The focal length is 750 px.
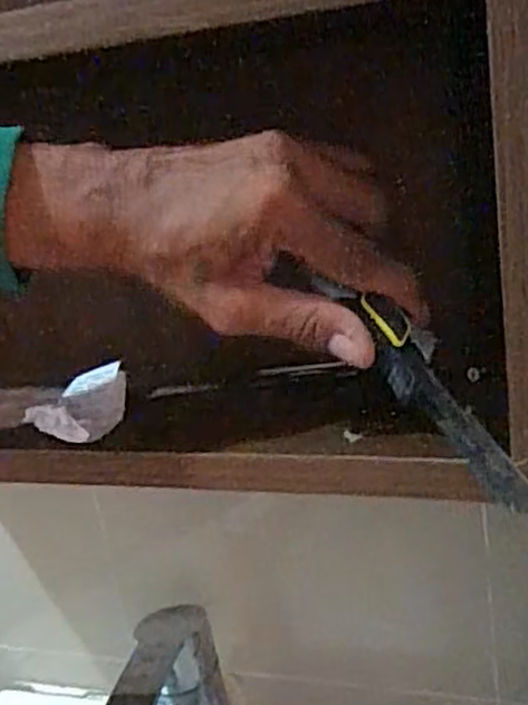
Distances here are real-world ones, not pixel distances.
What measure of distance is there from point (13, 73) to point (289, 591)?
43.1 cm

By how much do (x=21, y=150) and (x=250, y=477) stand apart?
183mm

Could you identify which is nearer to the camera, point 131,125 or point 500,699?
point 131,125

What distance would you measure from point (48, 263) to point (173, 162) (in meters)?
0.076

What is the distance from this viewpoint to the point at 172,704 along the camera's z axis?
49.5 cm

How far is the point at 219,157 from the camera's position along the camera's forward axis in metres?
0.328

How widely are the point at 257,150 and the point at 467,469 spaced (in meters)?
0.165

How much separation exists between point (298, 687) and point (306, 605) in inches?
2.38

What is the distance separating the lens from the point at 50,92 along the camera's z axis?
344mm

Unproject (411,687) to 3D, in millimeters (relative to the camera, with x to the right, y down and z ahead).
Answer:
(110, 250, 552)

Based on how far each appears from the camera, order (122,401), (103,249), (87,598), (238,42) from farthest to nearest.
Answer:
(87,598) > (122,401) > (103,249) > (238,42)

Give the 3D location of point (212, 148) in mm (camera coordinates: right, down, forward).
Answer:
(-22, -90, 332)

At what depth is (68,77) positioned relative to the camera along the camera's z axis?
335mm

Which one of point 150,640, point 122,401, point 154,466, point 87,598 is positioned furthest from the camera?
point 87,598

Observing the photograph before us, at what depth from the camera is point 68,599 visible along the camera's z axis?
2.138 feet

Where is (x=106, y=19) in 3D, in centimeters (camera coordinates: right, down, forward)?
(-6.3, -13.5, 30.8)

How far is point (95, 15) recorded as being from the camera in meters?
0.308

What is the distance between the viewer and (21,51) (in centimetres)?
33.0

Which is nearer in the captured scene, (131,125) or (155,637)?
(131,125)

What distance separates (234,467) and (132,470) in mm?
58

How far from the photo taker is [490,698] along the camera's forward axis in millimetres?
526

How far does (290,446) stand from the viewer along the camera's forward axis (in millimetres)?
364

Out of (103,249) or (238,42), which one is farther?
(103,249)
